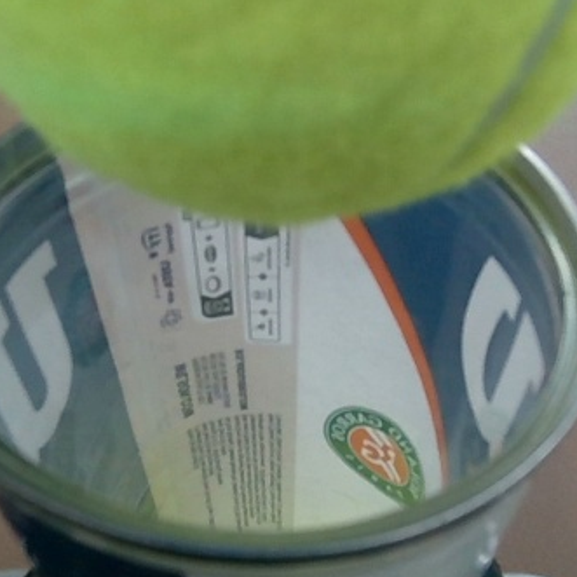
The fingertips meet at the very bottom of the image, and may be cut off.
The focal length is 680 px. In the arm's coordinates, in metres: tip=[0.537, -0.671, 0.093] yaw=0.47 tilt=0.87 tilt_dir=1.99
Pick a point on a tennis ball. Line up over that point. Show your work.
Tennis ball: pixel (269, 46)
Spot straight below the gripper: (276, 552)
Error right in the image ≈ 0.000 m
Error up in the image ≈ -0.003 m
Image right, in the arm's axes = (cos(yaw), sin(yaw)) = (cos(0.47), sin(0.47)) = (0.892, 0.453)
Image up, in the arm's axes = (-sin(yaw), cos(yaw)) = (-0.453, 0.892)
Move = error right × image right + error up × image up = 0.000 × (0.892, 0.453) + (-0.003) × (-0.453, 0.892) = (0.001, -0.003) m
Target = tip + move = (0.537, -0.671) + (0.001, -0.003) = (0.538, -0.674) m
Length of the move = √(0.001² + (-0.003)²) = 0.003 m
Lined up to begin with (within 0.02 m)? 0.003 < 0.02, so yes
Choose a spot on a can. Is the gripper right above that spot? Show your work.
Can: pixel (257, 441)
Spot straight below the gripper: (276, 552)
Error right in the image ≈ -0.007 m
Error up in the image ≈ 0.043 m
Image right, in the arm's axes = (cos(yaw), sin(yaw)) = (cos(0.47), sin(0.47)) = (0.892, 0.453)
Image up, in the arm's axes = (-sin(yaw), cos(yaw)) = (-0.453, 0.892)
Move = error right × image right + error up × image up = -0.007 × (0.892, 0.453) + 0.043 × (-0.453, 0.892) = (-0.026, 0.035) m
Target = tip + move = (0.537, -0.671) + (-0.026, 0.035) = (0.511, -0.636) m
Length of the move = √((-0.026)² + 0.035²) = 0.044 m
Lined up (within 0.02 m)? 0.044 ≥ 0.02, so no
